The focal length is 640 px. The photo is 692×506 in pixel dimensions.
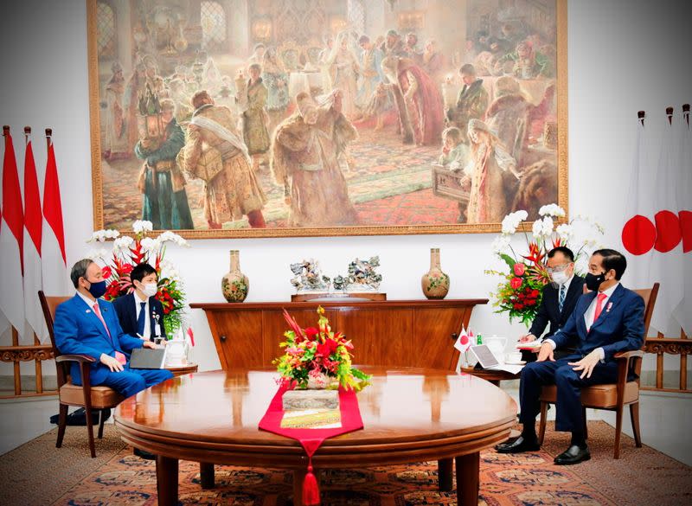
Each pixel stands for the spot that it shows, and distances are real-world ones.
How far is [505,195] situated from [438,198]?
76 centimetres

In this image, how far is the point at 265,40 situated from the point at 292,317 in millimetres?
3274

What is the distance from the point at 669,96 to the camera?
7309 millimetres

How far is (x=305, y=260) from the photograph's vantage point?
23.8ft

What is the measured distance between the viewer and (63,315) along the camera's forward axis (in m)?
5.01

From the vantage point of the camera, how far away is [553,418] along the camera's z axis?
6.05m

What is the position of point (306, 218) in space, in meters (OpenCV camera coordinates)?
(-0.46, -0.40, 7.52)

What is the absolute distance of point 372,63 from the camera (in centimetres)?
751

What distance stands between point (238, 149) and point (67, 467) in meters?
4.21

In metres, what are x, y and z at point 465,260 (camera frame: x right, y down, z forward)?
(1.40, 0.09, 7.50)

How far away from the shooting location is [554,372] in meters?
4.77

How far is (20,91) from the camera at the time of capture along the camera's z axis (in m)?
7.67

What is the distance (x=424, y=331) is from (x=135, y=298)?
3.00m

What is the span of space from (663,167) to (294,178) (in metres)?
4.13

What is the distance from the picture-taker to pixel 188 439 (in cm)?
272

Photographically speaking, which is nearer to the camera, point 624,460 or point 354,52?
point 624,460

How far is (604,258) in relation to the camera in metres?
4.81

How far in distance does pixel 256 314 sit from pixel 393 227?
6.08 feet

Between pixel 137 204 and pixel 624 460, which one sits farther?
pixel 137 204

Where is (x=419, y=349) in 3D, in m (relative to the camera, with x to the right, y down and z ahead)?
(0.78, 1.03, 6.91)

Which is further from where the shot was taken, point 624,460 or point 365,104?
point 365,104
